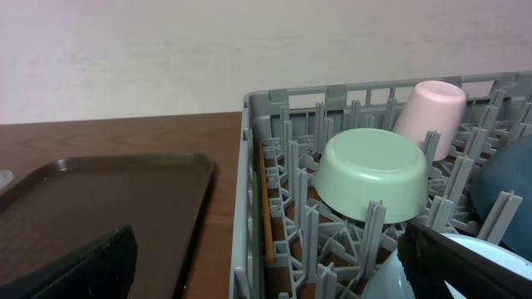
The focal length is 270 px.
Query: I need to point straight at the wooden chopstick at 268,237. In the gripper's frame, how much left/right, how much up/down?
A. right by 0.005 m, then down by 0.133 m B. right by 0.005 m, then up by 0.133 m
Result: A.
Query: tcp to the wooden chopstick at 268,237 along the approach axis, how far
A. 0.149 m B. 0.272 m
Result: A.
